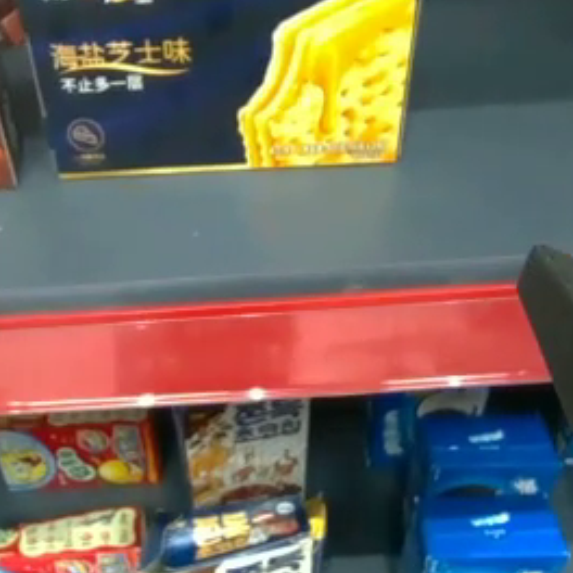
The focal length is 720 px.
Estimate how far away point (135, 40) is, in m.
0.289
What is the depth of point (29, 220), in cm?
31.2
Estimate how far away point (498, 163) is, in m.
0.327
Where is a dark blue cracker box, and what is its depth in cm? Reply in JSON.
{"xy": [222, 37], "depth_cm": 28.9}
